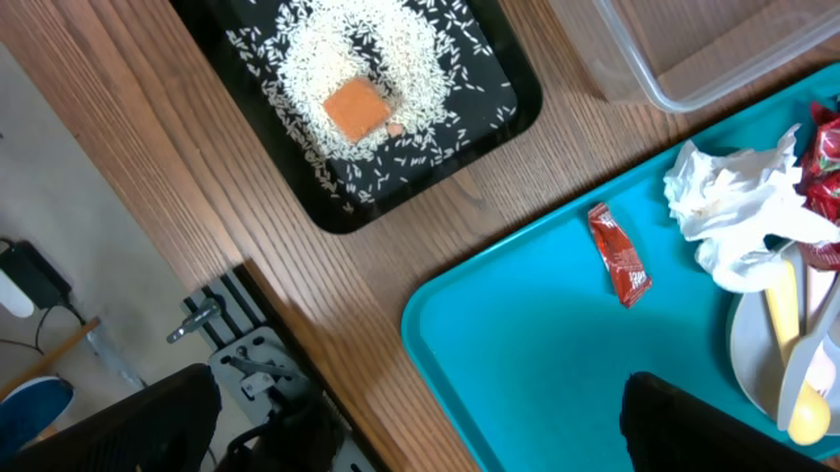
- How far should the jaws open to grab the orange cube?
A) 0.9 inches
B) 0.5 inches
C) 1.4 inches
- C
- For my lab report, what is the width of the red candy wrapper at [631, 281]?
A) 0.9 inches
B) 1.5 inches
- A
- Give the depth of the orange cube relative to the camera.
A) 22.4 inches
B) 41.5 inches
C) 12.0 inches
- C
